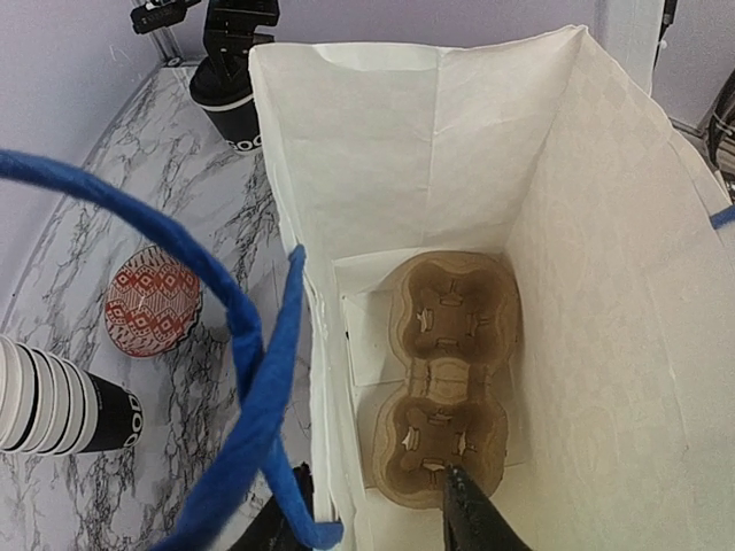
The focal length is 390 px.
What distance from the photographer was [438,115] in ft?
0.566

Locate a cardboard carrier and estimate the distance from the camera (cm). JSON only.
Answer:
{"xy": [448, 379], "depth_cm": 27.2}

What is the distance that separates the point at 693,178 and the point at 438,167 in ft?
0.440

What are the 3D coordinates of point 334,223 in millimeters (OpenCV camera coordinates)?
(-26, -38, 245)

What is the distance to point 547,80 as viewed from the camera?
0.158 meters

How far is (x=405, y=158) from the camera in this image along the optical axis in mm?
198

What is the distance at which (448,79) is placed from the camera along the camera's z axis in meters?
0.154

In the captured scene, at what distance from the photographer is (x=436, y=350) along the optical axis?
11.00 inches

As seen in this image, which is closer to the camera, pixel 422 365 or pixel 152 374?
pixel 422 365

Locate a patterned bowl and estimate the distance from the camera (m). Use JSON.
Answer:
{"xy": [153, 301], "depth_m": 0.382}

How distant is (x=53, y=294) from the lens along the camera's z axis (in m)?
0.412

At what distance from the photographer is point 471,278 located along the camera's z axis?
281 mm

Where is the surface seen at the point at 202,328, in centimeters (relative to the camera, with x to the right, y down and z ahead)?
(-18.2, 4.8, 38.1)

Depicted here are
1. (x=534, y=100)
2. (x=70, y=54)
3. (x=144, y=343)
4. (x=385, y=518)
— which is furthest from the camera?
(x=70, y=54)

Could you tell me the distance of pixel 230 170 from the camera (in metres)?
0.460

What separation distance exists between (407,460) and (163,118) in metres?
0.591

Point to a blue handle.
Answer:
[242,316]

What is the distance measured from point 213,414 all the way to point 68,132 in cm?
53.3

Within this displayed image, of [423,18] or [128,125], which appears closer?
[423,18]
